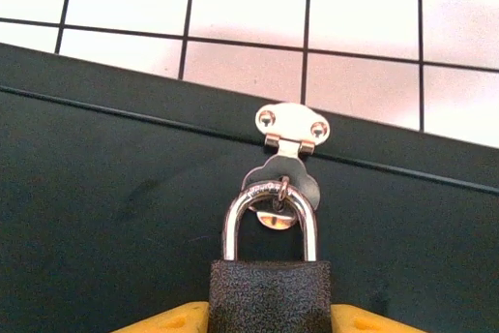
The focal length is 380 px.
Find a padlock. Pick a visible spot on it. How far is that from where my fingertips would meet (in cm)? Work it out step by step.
Where the fingertips would meet: at (268, 323), depth ≈ 9.4 cm
Padlock: at (270, 315), depth ≈ 8.5 cm
Forward = object depth − fingertip depth = 8.5 − 9.4 = -0.9 cm
Right of the fingertips ≈ 0.0 cm
Down from the fingertips ≈ -0.5 cm
Total distance = √(forward² + right² + down²) = √((-0.9)² + 0.0² + (-0.5)²) = 1.0 cm
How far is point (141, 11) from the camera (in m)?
0.31
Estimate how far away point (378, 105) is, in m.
0.32
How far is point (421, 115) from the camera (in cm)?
31.6
